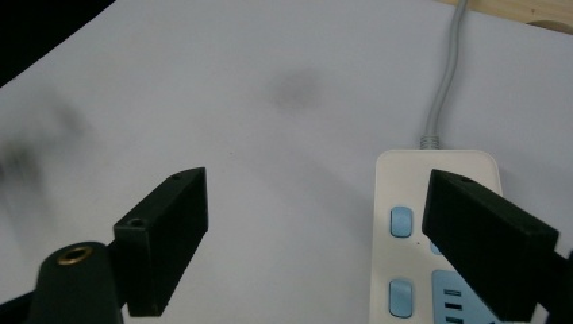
Prompt: At what distance from the camera does the power strip at (406, 196) appear? A rough figure will do. Tell me briefly.
Response: It's 7 inches away.

Prompt: please estimate depth for the point at (357, 263)
A rough figure will do. Tell me briefly.
Response: About 8 inches.

Prompt: What distance separates the point at (564, 107) from the camera? A rough figure will do. Tell me briefly.
Response: Roughly 8 inches from the viewpoint.

Prompt: Where along the depth axis is the point at (526, 65), counting from the camera? A rough figure will do. Tell me briefly.
Response: About 9 inches from the camera.

